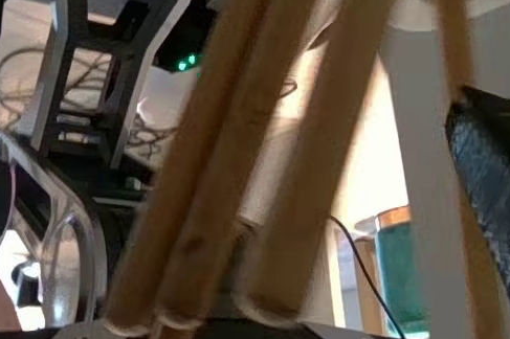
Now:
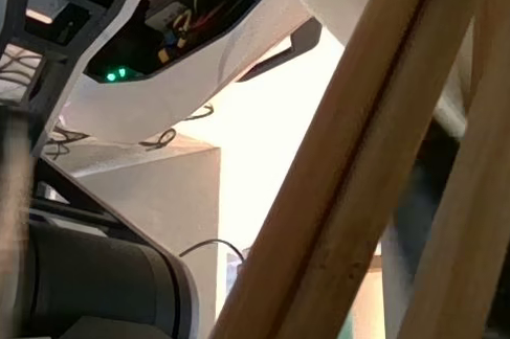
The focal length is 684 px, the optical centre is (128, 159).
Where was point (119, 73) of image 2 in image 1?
[190, 61]
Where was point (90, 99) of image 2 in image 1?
[168, 92]
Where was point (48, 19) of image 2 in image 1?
[112, 20]
